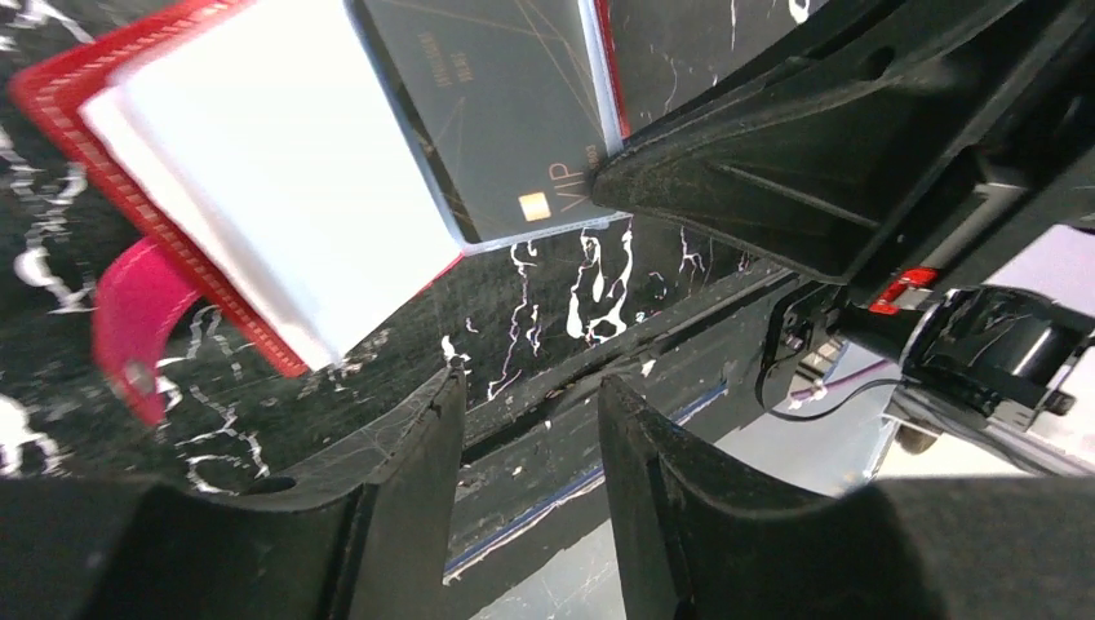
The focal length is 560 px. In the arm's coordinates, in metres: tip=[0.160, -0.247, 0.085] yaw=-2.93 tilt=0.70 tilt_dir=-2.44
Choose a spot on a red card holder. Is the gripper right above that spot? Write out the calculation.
Red card holder: at (165, 271)
Going straight down, the gripper lands at: (420, 287)
Offset right in the image ≈ -0.069 m
Offset up in the image ≈ 0.026 m
Image right, in the arm's axes = (cos(yaw), sin(yaw)) = (cos(-2.93), sin(-2.93)) = (-0.978, -0.210)
Image up, in the arm's axes = (-sin(yaw), cos(yaw)) = (0.210, -0.978)
Move = offset right · image right + offset up · image up = -0.069 · (-0.978, -0.210) + 0.026 · (0.210, -0.978) = (0.073, -0.011) m
New position = tip + move = (0.160, -0.247) + (0.073, -0.011) = (0.233, -0.258) m
Length of the move = √(0.073² + (-0.011)²) = 0.074 m
Lined up (within 0.02 m)? 0.074 ≥ 0.02, so no
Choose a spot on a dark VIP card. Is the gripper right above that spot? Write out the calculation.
Dark VIP card: at (492, 76)
Going straight down, the gripper lands at: (420, 287)
Offset right in the image ≈ 0.020 m
Offset up in the image ≈ 0.068 m
Image right, in the arm's axes = (cos(yaw), sin(yaw)) = (cos(-2.93), sin(-2.93)) = (-0.978, -0.210)
Image up, in the arm's axes = (-sin(yaw), cos(yaw)) = (0.210, -0.978)
Move = offset right · image right + offset up · image up = 0.020 · (-0.978, -0.210) + 0.068 · (0.210, -0.978) = (-0.005, -0.071) m
New position = tip + move = (0.160, -0.247) + (-0.005, -0.071) = (0.155, -0.318) m
Length of the move = √((-0.005)² + (-0.071)²) = 0.071 m
Lined up (within 0.02 m)? 0.071 ≥ 0.02, so no
